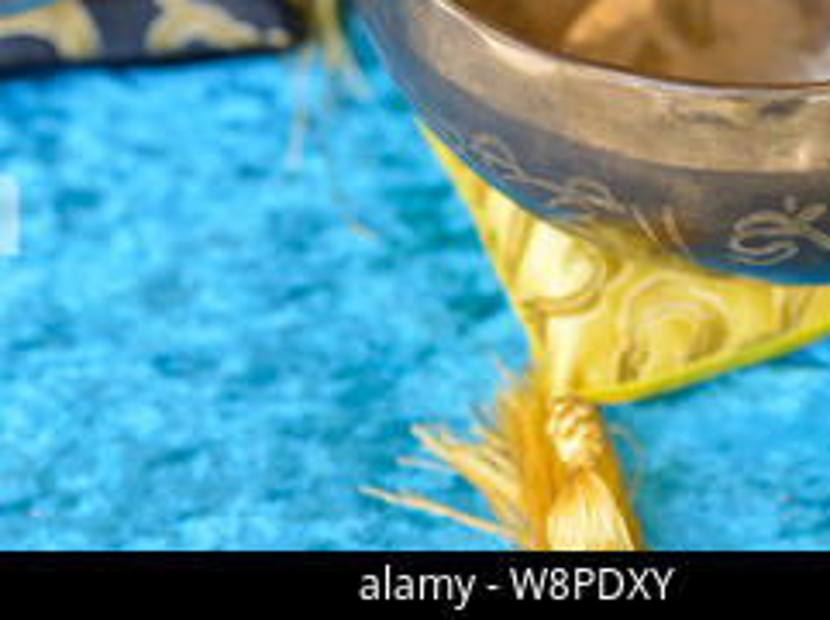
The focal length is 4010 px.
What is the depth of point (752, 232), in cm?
67.5
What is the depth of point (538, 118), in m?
0.67
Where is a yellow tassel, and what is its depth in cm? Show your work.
Pixel: (535, 473)
Endpoints: (418, 439), (631, 508)
Apparent span = √((631 - 418)² + (508 - 439)²) = 224 px
Physical span ≈ 4.0 cm
Distance = focal length · physical span / apparent span = 4010 · 4.0 / 224 = 71.6 cm
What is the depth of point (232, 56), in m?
0.80
